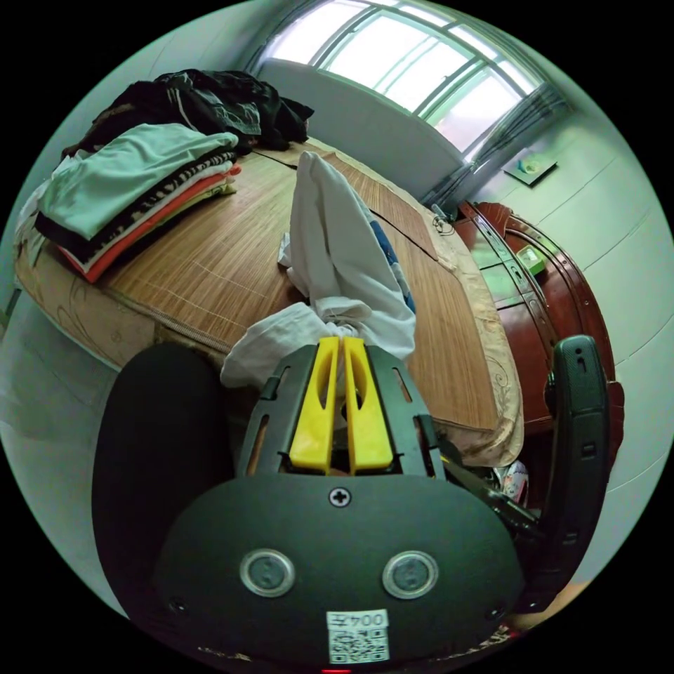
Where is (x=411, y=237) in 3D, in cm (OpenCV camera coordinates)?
(50.6, -76.7, 127.5)

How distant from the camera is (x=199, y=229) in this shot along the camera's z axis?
453 mm

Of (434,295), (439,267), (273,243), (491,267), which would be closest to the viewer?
(273,243)

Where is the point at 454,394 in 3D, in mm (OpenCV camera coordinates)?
(468, 217, 725)

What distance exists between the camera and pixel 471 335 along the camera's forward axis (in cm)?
109.0

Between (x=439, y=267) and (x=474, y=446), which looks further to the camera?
(x=439, y=267)

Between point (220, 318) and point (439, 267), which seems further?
point (439, 267)

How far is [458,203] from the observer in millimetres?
2800

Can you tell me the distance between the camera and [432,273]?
46.04 inches

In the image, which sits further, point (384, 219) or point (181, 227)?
point (384, 219)

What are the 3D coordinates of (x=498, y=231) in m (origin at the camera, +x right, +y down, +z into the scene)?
(2.150, -1.522, 1.922)

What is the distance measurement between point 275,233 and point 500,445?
1.490 m

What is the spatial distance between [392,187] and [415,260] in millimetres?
1538

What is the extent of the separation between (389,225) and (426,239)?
54.3cm

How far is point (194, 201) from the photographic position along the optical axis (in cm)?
43.3

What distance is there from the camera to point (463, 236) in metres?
2.108

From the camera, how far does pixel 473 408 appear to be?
76.0cm

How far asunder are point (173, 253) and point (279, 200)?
1.753 ft

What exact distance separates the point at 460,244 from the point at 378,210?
138.6 cm

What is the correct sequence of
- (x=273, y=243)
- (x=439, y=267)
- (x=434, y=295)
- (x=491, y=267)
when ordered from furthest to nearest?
(x=491, y=267)
(x=439, y=267)
(x=434, y=295)
(x=273, y=243)

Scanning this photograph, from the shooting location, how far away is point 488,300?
4.643ft

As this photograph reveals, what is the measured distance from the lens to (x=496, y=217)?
1.989 meters

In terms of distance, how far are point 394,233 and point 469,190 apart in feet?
10.967
